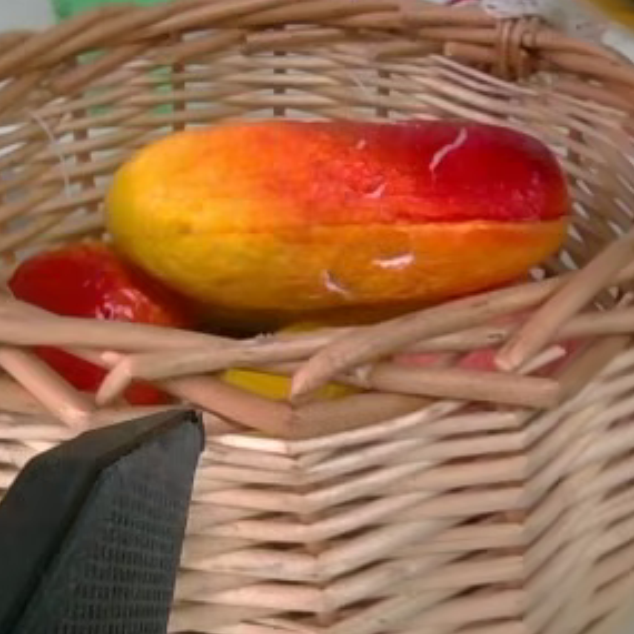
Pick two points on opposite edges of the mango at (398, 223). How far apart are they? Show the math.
Actual size ≈ 11.2 cm
Opposite edges: (107, 223), (566, 223)
Size in pixels = 566 − 107 = 459 px
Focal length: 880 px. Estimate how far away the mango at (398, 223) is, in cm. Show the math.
Depth = focal length × actual size ÷ size in pixels = 880 × 11.2 ÷ 459 = 21.5 cm
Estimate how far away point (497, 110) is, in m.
0.26
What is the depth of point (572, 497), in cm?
16.2
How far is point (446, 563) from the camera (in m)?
0.15
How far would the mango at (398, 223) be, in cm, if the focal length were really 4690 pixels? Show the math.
Depth = focal length × actual size ÷ size in pixels = 4690 × 11.2 ÷ 459 = 114.4 cm
